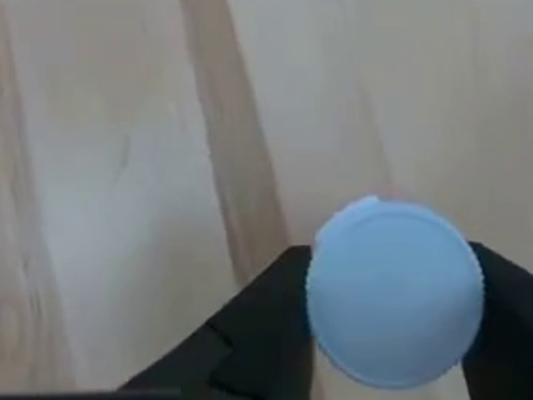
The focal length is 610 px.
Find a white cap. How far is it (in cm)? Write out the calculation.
Position in the image: (394, 272)
Edges: (378, 385), (411, 205)
Span in the image = sqrt((411 - 378)^2 + (385 - 205)^2) = 183 px
Actual span ≈ 2.6 cm
Depth = focal length * actual span / span in the image = 610 * 2.6 / 183 = 8.7 cm
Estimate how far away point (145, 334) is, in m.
0.151
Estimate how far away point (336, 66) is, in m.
0.153
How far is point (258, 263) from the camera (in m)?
0.152
